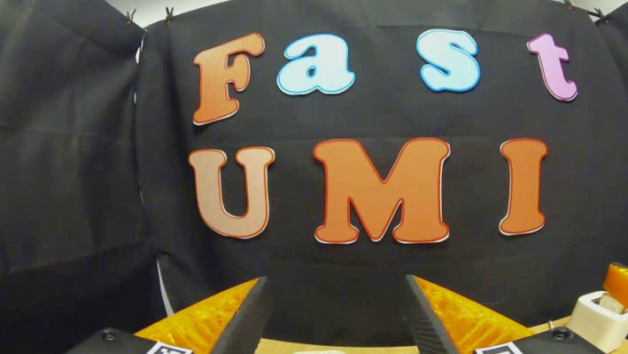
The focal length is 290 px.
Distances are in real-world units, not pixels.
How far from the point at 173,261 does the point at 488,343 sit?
1132 millimetres

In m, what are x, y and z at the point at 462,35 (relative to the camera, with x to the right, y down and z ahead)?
(0.425, -0.464, 0.642)

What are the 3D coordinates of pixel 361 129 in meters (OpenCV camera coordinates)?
(0.126, -0.141, 0.733)

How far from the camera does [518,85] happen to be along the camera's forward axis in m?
0.580

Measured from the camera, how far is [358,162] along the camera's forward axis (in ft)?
2.389

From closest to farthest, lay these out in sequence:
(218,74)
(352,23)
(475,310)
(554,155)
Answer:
1. (475,310)
2. (554,155)
3. (352,23)
4. (218,74)

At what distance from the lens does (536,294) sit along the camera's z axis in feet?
1.673

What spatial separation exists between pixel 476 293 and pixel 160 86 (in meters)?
1.371

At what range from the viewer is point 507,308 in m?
0.546

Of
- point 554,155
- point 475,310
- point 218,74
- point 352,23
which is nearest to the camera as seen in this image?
point 475,310

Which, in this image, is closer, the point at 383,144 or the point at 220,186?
the point at 383,144

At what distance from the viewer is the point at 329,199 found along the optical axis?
0.753m

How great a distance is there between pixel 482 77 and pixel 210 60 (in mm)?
926

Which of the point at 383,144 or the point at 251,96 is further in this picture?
the point at 251,96

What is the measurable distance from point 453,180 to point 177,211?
927 mm

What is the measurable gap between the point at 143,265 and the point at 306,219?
667 mm

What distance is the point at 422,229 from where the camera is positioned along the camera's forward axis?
66.3 cm

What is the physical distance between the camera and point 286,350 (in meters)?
0.695

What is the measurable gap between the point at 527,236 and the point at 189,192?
108.9 centimetres

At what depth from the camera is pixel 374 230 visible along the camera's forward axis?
2.320ft

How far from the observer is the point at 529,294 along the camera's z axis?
52.1 cm

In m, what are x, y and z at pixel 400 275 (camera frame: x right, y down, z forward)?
(0.226, 0.298, 0.684)
